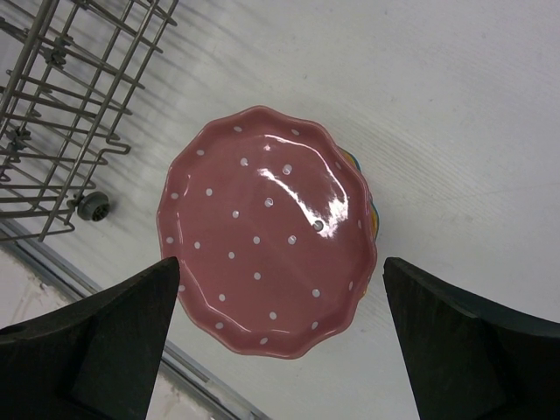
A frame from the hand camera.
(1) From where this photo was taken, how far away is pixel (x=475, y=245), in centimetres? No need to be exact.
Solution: 31 centimetres
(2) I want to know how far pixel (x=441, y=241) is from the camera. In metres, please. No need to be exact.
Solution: 0.32 metres
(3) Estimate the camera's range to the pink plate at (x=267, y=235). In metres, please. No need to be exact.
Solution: 0.27 metres
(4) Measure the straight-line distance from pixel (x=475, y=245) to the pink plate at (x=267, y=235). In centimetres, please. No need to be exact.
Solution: 20 centimetres
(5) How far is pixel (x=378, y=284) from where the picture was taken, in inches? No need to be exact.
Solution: 13 inches
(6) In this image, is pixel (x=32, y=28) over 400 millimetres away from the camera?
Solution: no
